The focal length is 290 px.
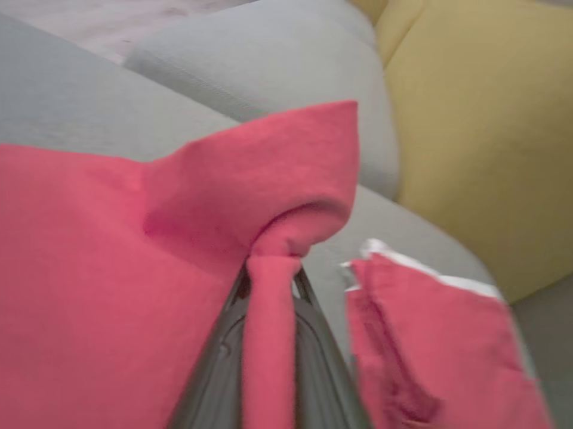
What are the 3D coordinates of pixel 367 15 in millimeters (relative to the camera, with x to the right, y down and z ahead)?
(587, -1452, 2267)

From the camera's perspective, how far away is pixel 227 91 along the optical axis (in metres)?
0.50

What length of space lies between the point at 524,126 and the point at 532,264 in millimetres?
249

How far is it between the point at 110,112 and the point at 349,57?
33.41 inches

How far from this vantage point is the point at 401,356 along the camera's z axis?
0.17 m

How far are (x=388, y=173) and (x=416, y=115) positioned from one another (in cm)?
26.8

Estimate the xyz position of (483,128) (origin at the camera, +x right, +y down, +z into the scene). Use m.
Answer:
(0.305, -0.133, 0.478)

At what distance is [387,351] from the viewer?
0.18 metres

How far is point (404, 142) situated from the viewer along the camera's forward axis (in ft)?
2.33

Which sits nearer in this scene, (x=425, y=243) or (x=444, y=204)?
(x=425, y=243)

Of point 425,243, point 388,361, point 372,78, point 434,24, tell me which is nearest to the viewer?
point 388,361

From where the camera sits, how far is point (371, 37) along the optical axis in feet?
5.36

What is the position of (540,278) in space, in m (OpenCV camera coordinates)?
(0.460, 0.116, 0.537)

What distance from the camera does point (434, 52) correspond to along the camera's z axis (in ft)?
2.79

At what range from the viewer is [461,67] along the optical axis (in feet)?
2.15

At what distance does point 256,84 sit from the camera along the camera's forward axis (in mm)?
524

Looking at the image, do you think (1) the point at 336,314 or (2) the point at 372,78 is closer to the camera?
(1) the point at 336,314

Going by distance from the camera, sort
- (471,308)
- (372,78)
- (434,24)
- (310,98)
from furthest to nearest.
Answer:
1. (434,24)
2. (372,78)
3. (310,98)
4. (471,308)

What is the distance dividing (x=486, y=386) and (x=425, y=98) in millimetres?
699

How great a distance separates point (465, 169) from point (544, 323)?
332 millimetres

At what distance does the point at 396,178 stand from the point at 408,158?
0.10 metres

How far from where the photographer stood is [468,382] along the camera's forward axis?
0.592 feet

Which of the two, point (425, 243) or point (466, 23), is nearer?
point (425, 243)
